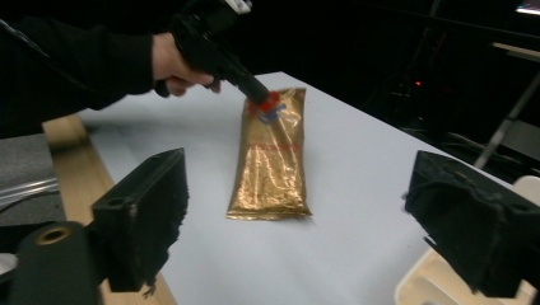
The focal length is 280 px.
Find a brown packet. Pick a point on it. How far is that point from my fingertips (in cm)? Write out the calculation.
Where the fingertips would meet: at (291, 168), depth ≈ 11.2 cm
Brown packet: at (269, 192), depth ≈ 31.9 cm
Ahead = object depth - fingertip depth = 31.9 - 11.2 = 20.7 cm
Right of the fingertips ≈ -0.9 cm
Down from the fingertips ≈ 4.0 cm
Total distance = sqrt(ahead^2 + right^2 + down^2) = sqrt(20.7^2 + (-0.9)^2 + 4.0^2) = 21.1 cm
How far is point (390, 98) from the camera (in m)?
1.731
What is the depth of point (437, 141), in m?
1.847
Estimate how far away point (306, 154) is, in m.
0.438
